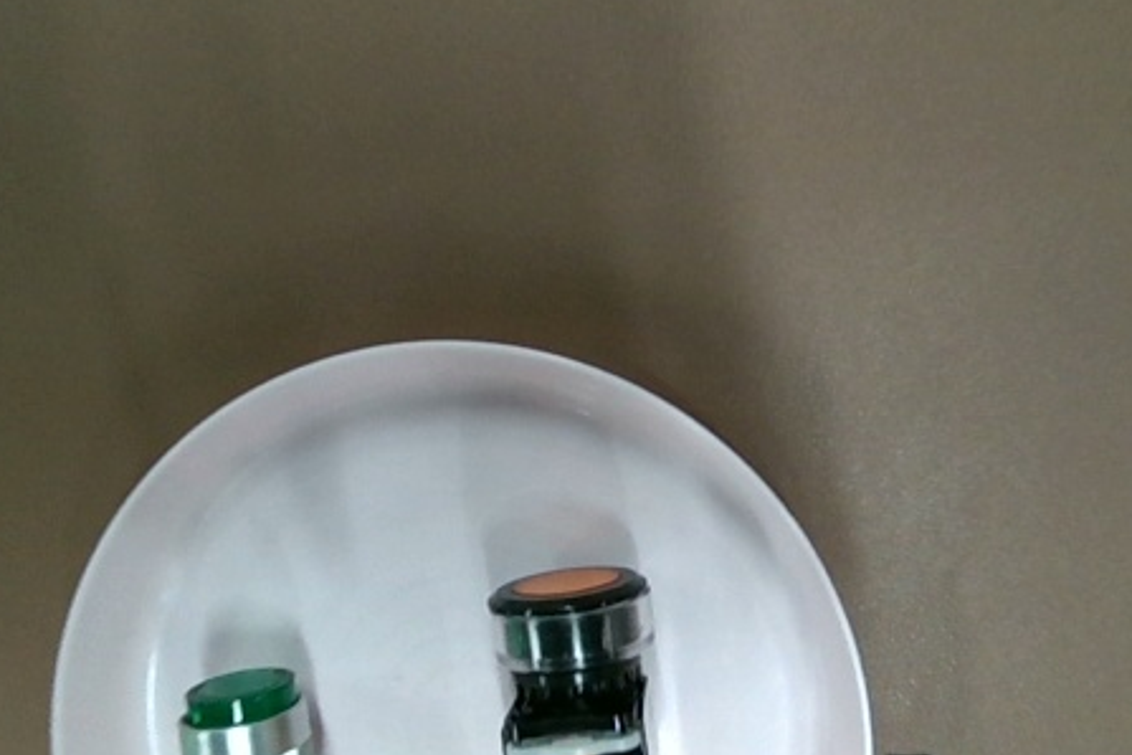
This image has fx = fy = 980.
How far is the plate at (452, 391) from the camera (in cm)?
21.8
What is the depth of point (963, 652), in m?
0.23
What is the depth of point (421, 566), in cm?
23.1
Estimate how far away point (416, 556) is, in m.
0.23
